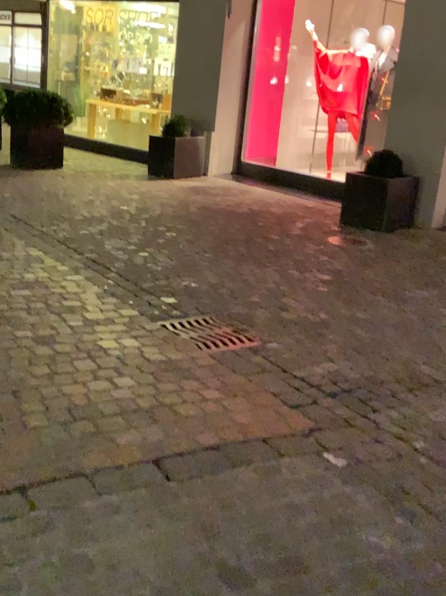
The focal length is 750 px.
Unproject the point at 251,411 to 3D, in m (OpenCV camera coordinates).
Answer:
(0.12, 0.47, 3.16)

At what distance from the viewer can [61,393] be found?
3083 millimetres

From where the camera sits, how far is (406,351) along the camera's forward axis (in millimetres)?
4077

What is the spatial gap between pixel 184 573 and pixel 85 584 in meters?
0.27

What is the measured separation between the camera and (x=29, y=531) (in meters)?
2.18

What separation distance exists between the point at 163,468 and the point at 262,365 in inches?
46.5

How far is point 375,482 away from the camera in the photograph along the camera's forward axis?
2.70 meters

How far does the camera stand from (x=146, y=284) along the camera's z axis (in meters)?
4.84

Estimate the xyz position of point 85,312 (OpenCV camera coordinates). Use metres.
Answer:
(-0.77, 0.08, 4.16)

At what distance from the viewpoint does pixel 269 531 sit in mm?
2317

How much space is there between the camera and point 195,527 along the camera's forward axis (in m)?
2.29

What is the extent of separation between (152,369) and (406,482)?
1.28 metres

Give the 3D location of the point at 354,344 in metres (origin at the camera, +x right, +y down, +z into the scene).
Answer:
(0.71, 0.25, 4.12)

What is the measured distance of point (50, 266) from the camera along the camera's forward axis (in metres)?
4.93

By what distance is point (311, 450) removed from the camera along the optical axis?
2.88 m
